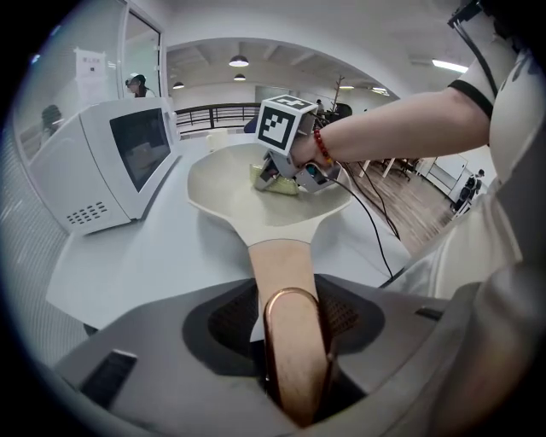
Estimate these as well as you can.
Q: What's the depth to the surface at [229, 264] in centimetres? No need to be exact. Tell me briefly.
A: Approximately 18 centimeters.
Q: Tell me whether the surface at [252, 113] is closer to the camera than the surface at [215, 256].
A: No.
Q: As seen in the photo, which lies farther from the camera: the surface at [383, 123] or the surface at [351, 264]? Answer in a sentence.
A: I'd go with the surface at [351, 264].
